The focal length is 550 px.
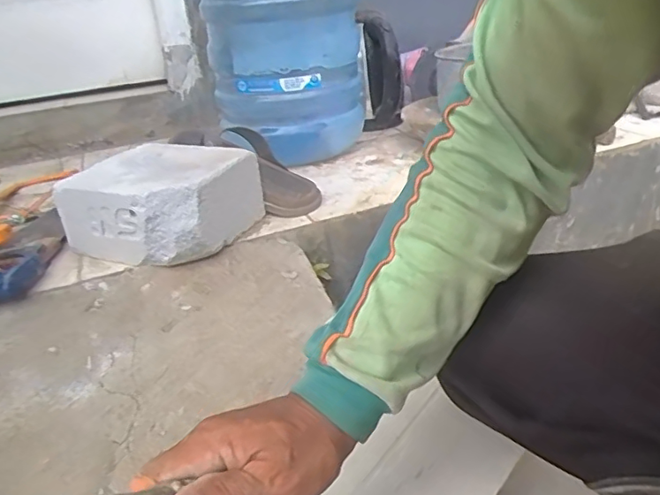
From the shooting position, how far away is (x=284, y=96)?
2.999 ft

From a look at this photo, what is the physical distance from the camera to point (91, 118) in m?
1.15

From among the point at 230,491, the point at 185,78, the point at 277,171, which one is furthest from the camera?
the point at 185,78

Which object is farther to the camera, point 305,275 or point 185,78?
point 185,78

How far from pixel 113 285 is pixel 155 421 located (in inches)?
7.68

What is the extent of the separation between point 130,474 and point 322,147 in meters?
0.63

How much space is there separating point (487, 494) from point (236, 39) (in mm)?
729

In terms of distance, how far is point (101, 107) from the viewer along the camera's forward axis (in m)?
1.16

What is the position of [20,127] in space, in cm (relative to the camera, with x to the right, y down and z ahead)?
(-61.8, -23.9, 109.2)

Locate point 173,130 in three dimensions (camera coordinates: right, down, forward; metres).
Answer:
(-0.344, -0.257, 1.204)

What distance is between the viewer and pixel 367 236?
778 millimetres

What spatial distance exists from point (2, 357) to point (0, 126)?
26.92 inches

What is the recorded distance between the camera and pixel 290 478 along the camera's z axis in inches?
11.85

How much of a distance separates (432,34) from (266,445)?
1.22 m

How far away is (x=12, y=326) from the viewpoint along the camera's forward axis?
605 mm

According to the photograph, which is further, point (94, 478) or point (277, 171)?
point (277, 171)

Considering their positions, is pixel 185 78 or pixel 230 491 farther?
pixel 185 78

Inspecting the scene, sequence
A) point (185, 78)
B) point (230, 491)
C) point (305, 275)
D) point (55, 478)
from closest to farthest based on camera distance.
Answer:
point (230, 491), point (55, 478), point (305, 275), point (185, 78)

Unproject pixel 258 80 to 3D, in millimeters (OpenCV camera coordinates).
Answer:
(-116, -269, 887)

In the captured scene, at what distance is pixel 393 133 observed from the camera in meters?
1.06

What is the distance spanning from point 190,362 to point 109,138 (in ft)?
2.49

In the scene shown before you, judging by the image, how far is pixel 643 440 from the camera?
1.158 ft

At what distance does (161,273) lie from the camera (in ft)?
2.17
